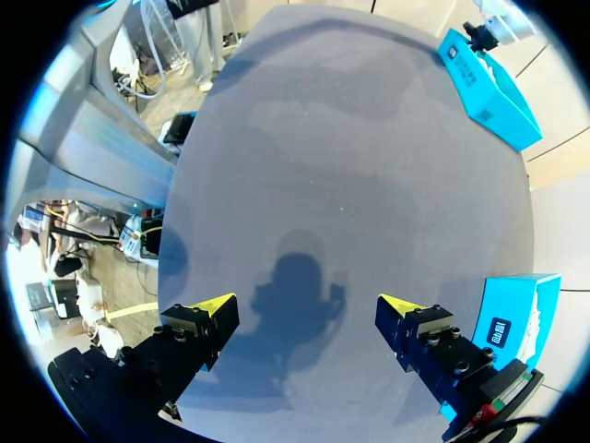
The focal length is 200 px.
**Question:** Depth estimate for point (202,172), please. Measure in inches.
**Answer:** 11.4 inches, roughly.

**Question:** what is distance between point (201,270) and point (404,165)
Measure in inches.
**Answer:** Around 14.9 inches.

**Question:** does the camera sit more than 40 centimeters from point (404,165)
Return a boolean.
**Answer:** False

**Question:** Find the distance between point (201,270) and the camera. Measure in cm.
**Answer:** Depth: 27.1 centimeters.

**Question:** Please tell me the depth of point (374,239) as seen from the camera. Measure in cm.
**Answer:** Point (374,239) sits about 28.0 centimeters away.

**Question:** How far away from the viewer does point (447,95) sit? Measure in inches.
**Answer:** Maybe 12.8 inches.

